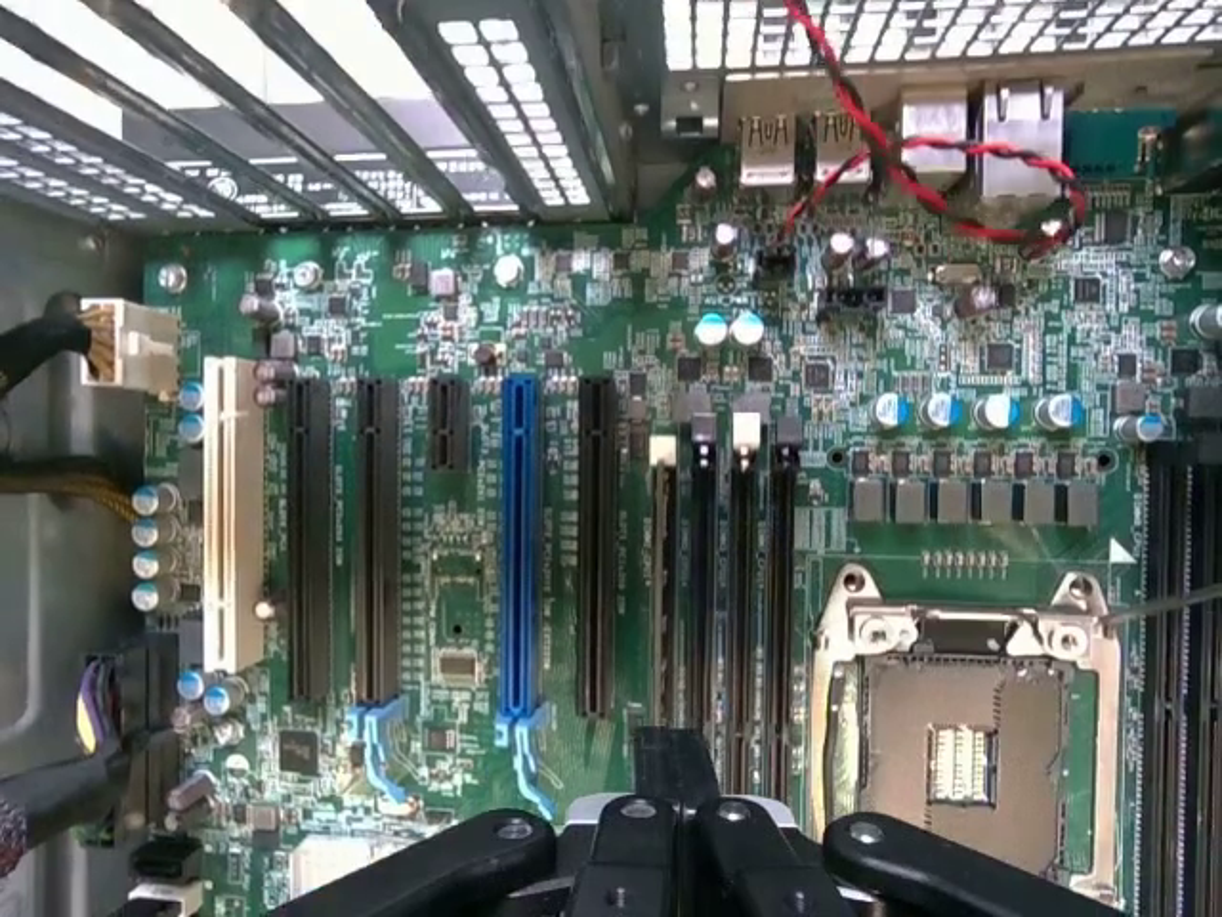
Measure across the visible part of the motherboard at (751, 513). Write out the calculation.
Actual size ~ 27.6 cm
Endpoints: (145, 519), (1185, 510)
Size in pixels = sqrt((1185 - 145)**2 + (519 - 510)**2) = 1040 px
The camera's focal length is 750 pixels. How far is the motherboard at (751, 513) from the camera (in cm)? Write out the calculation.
Depth = focal length * actual size / size in pixels = 750 * 27.6 / 1040 = 19.9 cm
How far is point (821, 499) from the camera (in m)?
0.198
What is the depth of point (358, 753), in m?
0.214
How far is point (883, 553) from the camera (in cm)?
19.7
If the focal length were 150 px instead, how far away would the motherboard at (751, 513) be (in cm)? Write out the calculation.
Depth = focal length * actual size / size in pixels = 150 * 27.6 / 1040 = 4.0 cm
